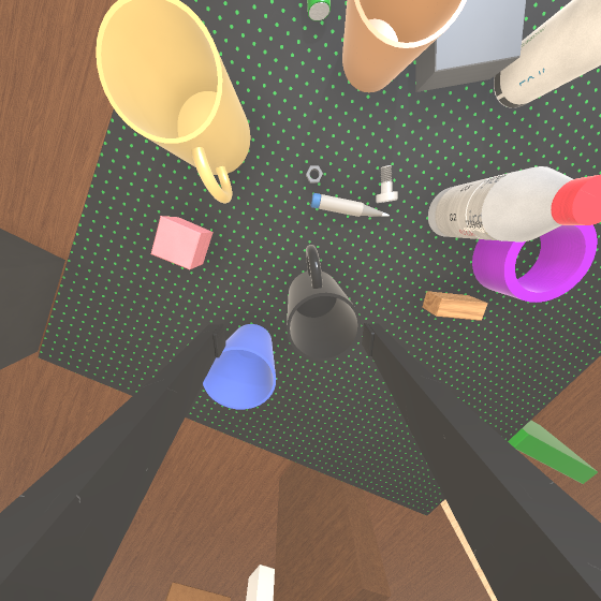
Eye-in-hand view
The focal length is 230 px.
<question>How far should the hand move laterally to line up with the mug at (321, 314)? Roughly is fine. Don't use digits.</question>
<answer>Thirty-six millimetres right</answer>
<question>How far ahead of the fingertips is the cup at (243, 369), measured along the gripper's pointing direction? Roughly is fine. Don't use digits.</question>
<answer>One hundred thirty-nine millimetres</answer>
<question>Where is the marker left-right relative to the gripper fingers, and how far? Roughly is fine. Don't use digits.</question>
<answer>Fifty-seven millimetres right</answer>
